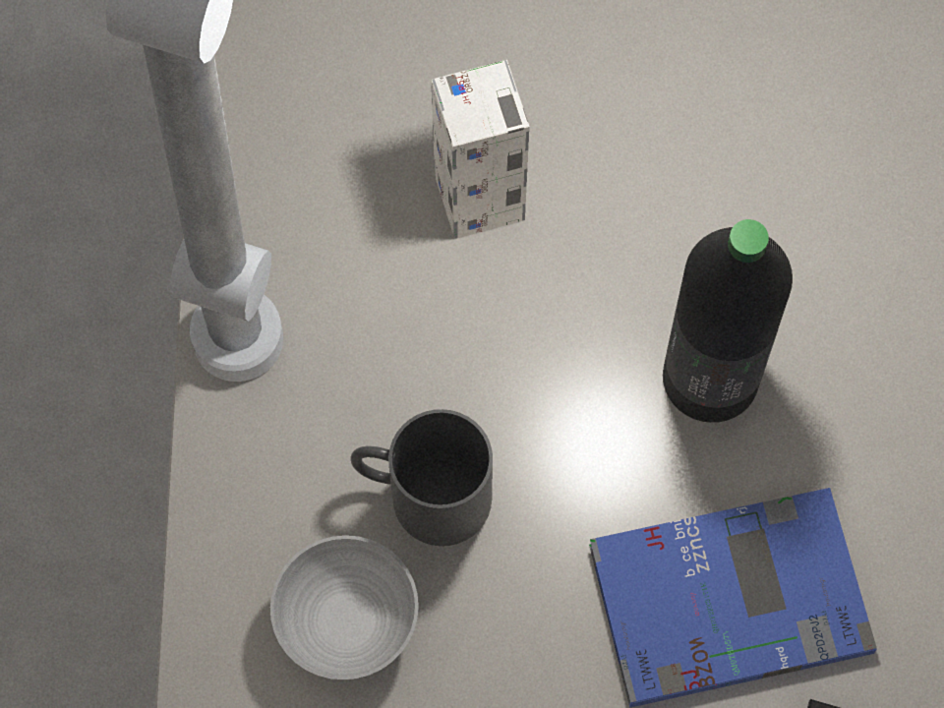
Question: How far does the bowl at (344, 607) sit from the book at (731, 597)? (in meters) Round it. Format: JSON
Answer: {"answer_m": 0.3}

Question: How far does the box at (480, 147) sit from the mug at (436, 475)? (in meters) Round it. Format: JSON
Answer: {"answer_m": 0.3}

Question: How far does point (635, 701) sit from point (671, 6)? (in meters) Round it. Format: JSON
Answer: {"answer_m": 0.7}

Question: How far does point (272, 447) sit from point (737, 512)? (in meters) Round it. Format: JSON
Answer: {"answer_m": 0.4}

Question: How far does point (424, 438) sit from point (427, 514)? (in meters) Round it. Format: JSON
Answer: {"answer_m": 0.1}

Question: What distance is the bowl at (344, 607) from the camera at? (in meters) Round it. Format: JSON
Answer: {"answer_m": 2.0}

